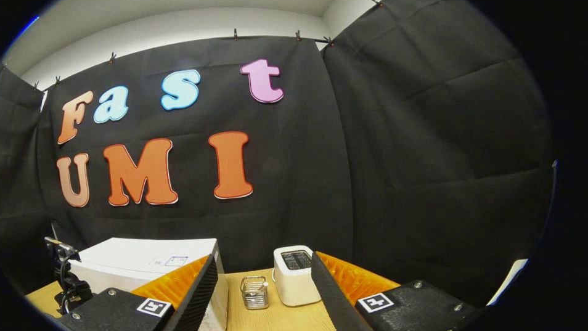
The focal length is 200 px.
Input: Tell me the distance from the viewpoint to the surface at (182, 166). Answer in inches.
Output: ~27.8 inches
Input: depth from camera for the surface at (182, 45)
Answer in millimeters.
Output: ~763 millimeters
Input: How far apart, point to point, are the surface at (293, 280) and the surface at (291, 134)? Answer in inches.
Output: ~26.3 inches
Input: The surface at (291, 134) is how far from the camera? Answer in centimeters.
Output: ~87.8 centimeters
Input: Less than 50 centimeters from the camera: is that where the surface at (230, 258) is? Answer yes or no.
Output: no
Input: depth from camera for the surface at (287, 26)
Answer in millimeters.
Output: ~1143 millimeters
